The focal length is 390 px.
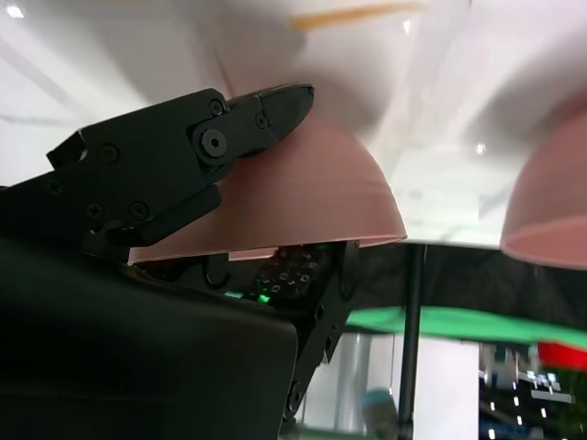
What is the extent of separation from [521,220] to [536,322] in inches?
25.06

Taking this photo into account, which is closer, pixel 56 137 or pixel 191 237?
pixel 191 237

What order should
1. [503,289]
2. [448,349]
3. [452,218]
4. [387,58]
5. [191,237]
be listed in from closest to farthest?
[191,237], [387,58], [452,218], [503,289], [448,349]

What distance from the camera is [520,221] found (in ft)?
0.52

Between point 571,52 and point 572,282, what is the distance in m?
0.69

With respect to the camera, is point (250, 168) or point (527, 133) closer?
point (250, 168)

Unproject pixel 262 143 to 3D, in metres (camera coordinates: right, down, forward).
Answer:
(-0.008, -0.021, 0.106)

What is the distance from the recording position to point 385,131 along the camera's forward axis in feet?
0.68

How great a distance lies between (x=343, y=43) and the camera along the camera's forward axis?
14.3 centimetres

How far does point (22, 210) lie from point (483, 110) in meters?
0.18

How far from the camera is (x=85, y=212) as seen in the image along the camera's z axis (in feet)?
0.23

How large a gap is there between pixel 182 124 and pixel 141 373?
2.01 inches

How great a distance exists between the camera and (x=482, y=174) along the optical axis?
0.26 metres

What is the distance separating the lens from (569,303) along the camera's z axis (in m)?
0.67

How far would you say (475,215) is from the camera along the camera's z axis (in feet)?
1.17

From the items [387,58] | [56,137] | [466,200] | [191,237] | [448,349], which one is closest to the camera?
[191,237]

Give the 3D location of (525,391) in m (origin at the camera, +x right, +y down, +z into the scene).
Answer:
(2.506, 1.854, 4.092)

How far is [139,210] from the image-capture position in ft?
0.26

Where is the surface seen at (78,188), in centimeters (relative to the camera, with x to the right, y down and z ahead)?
(-3.8, -0.6, 6.9)

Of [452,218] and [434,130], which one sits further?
[452,218]

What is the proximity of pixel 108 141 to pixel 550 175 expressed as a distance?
0.15 m

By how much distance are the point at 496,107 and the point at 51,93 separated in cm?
21.5

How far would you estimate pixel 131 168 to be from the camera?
7.6cm
